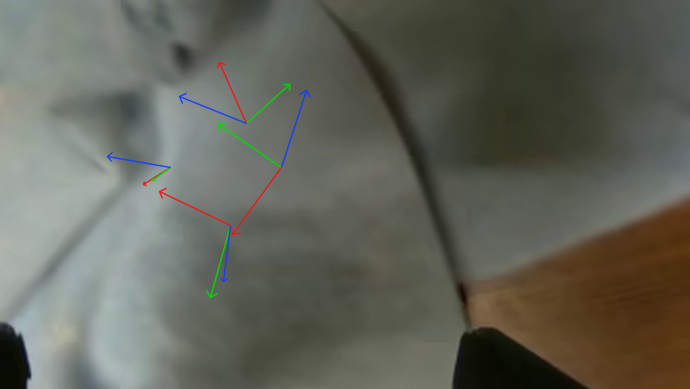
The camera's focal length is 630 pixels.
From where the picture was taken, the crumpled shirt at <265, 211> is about 14.9 centimetres away.
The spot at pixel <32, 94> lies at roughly 14.6 centimetres from the camera.
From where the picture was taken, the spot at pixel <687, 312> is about 15.1 centimetres away.
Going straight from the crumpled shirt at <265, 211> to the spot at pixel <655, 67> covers 8.6 centimetres.
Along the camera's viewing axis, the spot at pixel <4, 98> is 14.7 centimetres out.
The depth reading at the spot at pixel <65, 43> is 13.9 centimetres.
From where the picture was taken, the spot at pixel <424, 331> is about 15.9 centimetres away.
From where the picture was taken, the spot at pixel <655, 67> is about 13.3 centimetres away.
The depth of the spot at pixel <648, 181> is 14.1 centimetres.
